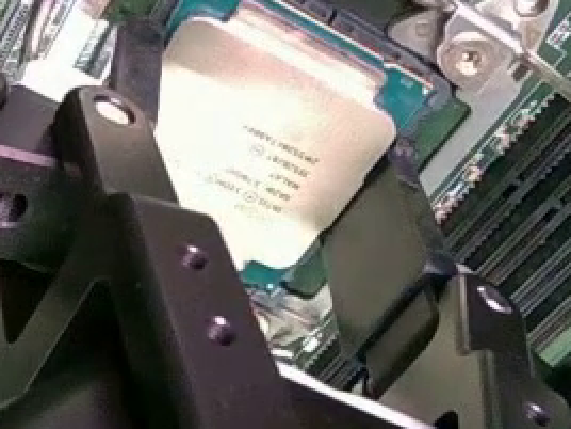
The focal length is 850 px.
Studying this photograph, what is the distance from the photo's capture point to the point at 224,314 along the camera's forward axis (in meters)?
0.079

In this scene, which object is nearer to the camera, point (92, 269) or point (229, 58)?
point (92, 269)

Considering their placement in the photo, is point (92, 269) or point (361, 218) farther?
point (361, 218)

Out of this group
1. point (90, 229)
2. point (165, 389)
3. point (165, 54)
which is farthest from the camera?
point (165, 54)

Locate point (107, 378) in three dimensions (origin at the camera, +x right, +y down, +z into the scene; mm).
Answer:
(-16, 15, 75)

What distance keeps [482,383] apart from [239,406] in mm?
40

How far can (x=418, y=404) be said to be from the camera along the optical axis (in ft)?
0.361

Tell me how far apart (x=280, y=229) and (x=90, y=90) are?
0.187ft

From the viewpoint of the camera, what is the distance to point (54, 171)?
0.335 ft

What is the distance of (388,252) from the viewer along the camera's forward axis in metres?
0.136

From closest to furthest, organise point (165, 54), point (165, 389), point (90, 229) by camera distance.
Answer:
point (165, 389)
point (90, 229)
point (165, 54)

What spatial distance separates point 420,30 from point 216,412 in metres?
0.094

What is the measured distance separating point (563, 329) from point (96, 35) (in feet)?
0.377

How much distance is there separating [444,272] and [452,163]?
40 millimetres

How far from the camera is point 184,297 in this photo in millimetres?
78

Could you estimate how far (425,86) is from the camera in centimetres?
14.7

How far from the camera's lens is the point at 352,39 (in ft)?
0.466

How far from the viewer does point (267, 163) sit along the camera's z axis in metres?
0.148

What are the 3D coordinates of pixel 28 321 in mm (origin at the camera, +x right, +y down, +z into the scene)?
(-32, 13, 102)

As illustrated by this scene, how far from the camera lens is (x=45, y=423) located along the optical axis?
0.068 m

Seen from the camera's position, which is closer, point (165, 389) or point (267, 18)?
point (165, 389)

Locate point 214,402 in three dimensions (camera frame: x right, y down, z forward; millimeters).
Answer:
(-6, 15, 69)
